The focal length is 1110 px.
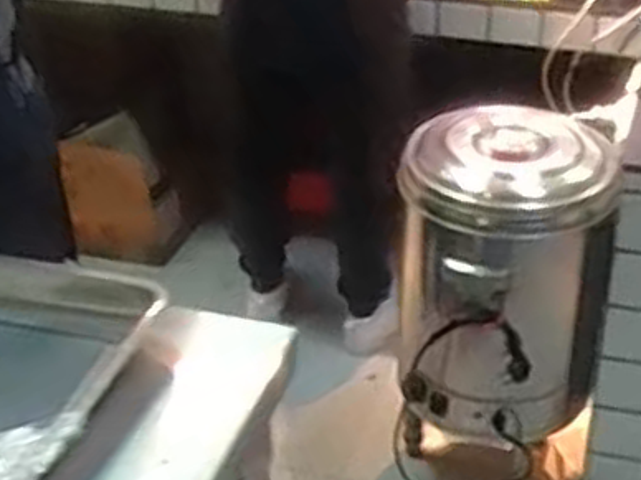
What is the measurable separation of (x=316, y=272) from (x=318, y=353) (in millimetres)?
204

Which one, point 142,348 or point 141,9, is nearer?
point 142,348

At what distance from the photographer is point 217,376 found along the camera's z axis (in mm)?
1071

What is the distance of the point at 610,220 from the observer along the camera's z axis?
5.168ft

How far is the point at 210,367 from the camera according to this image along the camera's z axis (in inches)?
42.83

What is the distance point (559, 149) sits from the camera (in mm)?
1663

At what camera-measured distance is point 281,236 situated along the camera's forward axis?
2578 mm

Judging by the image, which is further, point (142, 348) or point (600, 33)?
point (600, 33)

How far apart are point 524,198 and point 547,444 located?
25.84 inches

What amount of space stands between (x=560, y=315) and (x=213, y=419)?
80.0 cm

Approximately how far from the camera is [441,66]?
2.164 m

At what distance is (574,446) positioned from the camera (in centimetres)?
206.2

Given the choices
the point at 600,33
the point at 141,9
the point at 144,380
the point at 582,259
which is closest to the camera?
the point at 144,380

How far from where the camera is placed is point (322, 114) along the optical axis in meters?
2.333

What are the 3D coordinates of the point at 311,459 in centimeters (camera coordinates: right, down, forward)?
(-1.7, 41.0, 207.2)

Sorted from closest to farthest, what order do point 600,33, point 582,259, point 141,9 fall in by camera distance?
point 582,259, point 600,33, point 141,9

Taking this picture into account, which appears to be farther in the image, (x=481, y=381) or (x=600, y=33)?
(x=600, y=33)

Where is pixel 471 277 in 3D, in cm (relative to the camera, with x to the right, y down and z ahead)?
(22.5, 5.7, 164.6)

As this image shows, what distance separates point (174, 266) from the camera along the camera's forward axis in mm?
2573

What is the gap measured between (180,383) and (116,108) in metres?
1.525

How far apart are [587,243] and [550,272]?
6.9 cm

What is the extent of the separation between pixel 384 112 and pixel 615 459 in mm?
853

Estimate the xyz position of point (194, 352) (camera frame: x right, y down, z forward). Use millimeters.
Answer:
(-126, 112, 1108)
